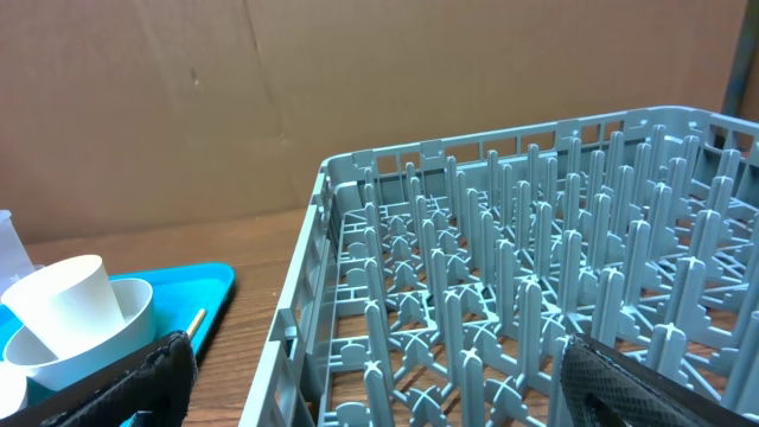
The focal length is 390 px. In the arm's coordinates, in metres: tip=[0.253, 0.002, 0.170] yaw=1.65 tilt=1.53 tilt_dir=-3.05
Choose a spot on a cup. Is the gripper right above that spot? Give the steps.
Cup: at (65, 305)
Where the gripper would land: below the image
Offset right in the image ≈ -0.290 m
Offset up in the image ≈ 0.188 m
Image right, in the arm's axes = (cos(yaw), sin(yaw)) = (cos(1.65), sin(1.65)) = (-0.079, 0.997)
Image up, in the arm's axes = (-sin(yaw), cos(yaw)) = (-0.997, -0.079)
Move = offset right · image right + offset up · image up = -0.290 · (-0.079, 0.997) + 0.188 · (-0.997, -0.079) = (-0.165, -0.304) m
Goal = tip + move = (0.253, 0.002) + (-0.165, -0.304) = (0.088, -0.302) m
Distance to move = √((-0.165)² + (-0.304)²) = 0.346 m
Lined up (within 0.02 m)? 0.346 ≥ 0.02, so no
